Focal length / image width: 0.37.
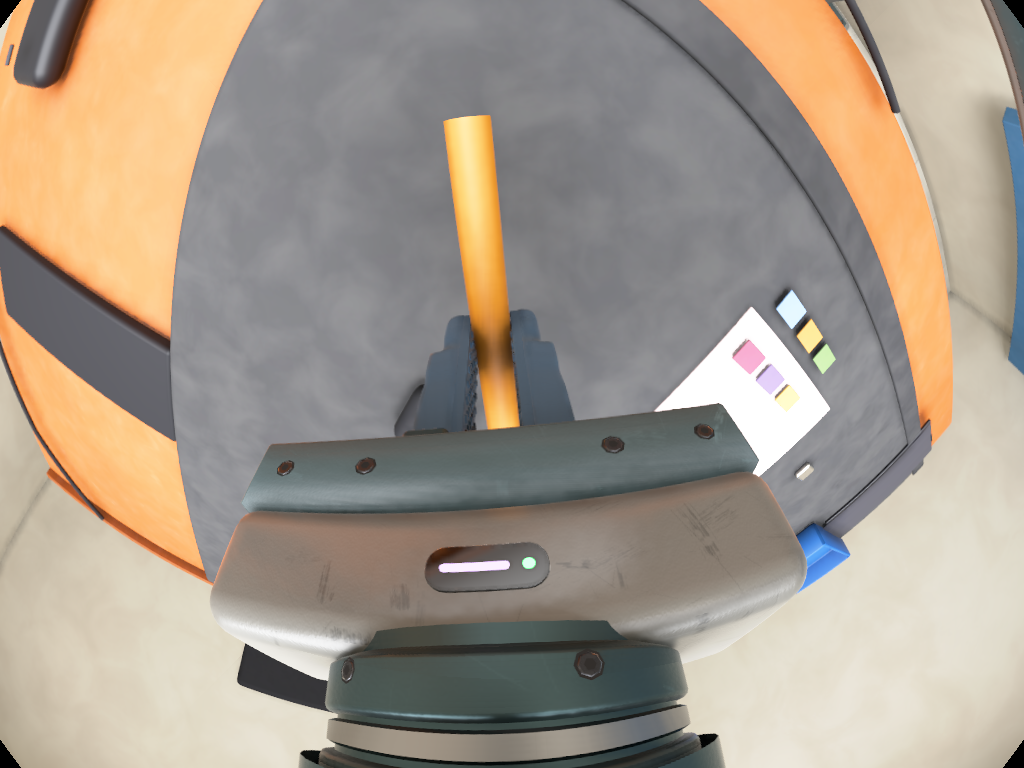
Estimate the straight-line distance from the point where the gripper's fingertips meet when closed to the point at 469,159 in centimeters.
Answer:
7.6

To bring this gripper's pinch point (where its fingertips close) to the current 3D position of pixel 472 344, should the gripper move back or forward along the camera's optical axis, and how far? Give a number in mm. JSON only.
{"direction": "back", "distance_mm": 21}

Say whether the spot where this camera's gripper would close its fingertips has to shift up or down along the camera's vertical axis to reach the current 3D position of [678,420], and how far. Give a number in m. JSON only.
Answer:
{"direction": "down", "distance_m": 0.030}

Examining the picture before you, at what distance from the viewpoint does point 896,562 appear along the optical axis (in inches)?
36.95

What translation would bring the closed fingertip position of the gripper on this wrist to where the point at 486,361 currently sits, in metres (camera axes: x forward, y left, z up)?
(-0.010, 0.002, -0.013)

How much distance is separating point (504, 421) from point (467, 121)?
0.12m

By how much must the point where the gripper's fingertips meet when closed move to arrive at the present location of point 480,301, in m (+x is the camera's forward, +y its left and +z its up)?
(-0.026, 0.003, 0.008)

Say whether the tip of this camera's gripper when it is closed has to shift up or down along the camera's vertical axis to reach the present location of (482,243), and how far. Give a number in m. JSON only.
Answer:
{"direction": "up", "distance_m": 0.026}

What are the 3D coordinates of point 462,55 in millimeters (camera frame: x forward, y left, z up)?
(152, 28, 184)

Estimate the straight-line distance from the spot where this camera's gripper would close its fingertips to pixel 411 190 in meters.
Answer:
0.11

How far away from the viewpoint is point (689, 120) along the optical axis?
17.5 cm

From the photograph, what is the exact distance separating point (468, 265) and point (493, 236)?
1.4cm

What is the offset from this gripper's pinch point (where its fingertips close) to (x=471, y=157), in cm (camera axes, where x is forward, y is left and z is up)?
(-5.8, 0.5, 5.0)

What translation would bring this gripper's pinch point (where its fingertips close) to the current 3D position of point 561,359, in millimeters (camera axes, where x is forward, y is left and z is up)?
(115, -45, -4)

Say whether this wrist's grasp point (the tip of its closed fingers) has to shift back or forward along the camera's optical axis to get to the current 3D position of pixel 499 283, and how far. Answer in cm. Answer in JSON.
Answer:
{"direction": "back", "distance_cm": 2.9}

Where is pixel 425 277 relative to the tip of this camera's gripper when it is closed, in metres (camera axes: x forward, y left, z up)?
(0.071, 0.048, 0.047)

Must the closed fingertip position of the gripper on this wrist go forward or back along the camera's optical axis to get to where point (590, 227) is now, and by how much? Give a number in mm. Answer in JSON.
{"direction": "forward", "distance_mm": 57}

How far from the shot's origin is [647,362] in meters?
0.28

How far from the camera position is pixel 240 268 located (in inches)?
8.42
